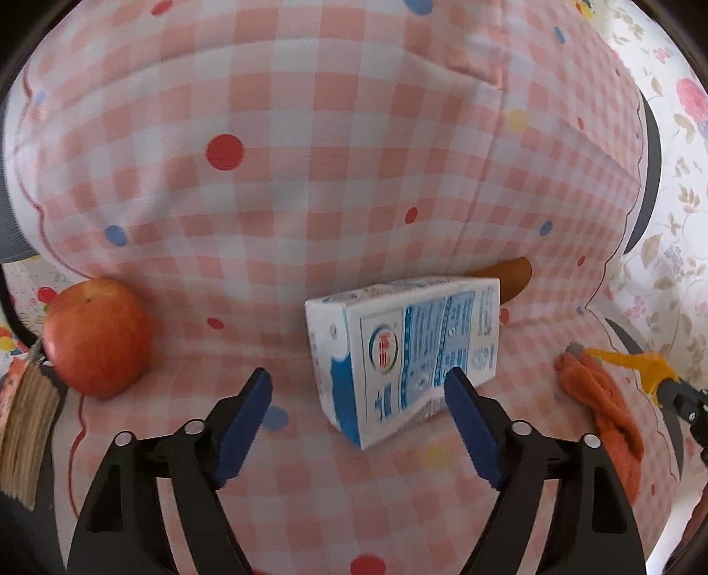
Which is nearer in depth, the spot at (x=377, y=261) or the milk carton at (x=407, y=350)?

the milk carton at (x=407, y=350)

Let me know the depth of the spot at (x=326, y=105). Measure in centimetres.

8.1cm

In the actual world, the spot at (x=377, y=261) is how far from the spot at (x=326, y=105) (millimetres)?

89mm

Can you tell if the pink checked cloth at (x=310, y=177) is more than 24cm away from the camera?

no

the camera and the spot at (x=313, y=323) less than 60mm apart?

no

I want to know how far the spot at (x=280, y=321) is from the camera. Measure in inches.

6.4in

